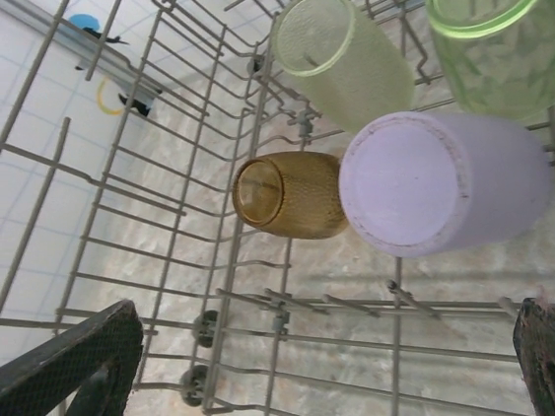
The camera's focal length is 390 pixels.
If you walked around to the far side and faced the camera, would the amber cup at (286, 194) be on your left or right relative to the lilac cup at (434, 184)?
[A] left
[B] right
[B]
Does dragging the lilac cup at (434, 184) rightward take it away from the middle of the image?
[A] no
[B] yes
[B]
If the rule is 'grab the amber cup at (286, 194) unless it is closer to the camera than the lilac cup at (434, 184)', should the amber cup at (286, 194) be grabbed?
[A] no
[B] yes
[B]
Would an on-camera flash light the amber cup at (286, 194) more strongly than the lilac cup at (434, 184)?
[A] no
[B] yes
[A]
